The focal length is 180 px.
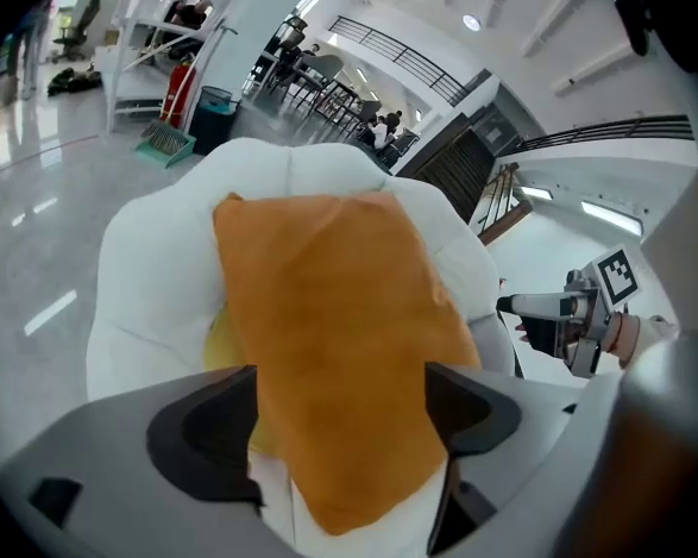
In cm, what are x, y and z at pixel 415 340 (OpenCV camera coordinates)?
(9.0, 8.3, 22.8)

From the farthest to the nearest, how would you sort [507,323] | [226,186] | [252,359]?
[507,323] → [226,186] → [252,359]

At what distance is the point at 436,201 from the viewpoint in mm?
420

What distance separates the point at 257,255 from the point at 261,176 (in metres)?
0.187

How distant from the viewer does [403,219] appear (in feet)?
1.022

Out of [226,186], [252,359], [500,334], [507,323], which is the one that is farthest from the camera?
[507,323]

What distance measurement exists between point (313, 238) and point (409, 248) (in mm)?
159

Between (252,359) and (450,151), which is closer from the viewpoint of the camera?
(252,359)

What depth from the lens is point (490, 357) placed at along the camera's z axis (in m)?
0.343

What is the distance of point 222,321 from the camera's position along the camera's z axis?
0.809 feet

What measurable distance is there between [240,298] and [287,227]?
10.1cm

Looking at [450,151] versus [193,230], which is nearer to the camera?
[193,230]

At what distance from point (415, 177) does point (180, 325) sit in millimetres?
2990

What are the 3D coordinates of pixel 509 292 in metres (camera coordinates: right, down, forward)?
(2.789, 0.221, 2.528)

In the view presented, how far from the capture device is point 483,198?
288.7cm

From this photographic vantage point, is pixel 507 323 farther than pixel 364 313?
Yes

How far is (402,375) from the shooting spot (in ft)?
0.664

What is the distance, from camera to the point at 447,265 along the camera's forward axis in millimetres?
416

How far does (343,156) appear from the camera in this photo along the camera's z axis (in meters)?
0.368

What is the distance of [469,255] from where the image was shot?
0.412 m

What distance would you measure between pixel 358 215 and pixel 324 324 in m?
0.166

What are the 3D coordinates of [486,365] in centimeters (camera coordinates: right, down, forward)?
(32.2, 20.1, 33.6)

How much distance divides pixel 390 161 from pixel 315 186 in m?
4.093
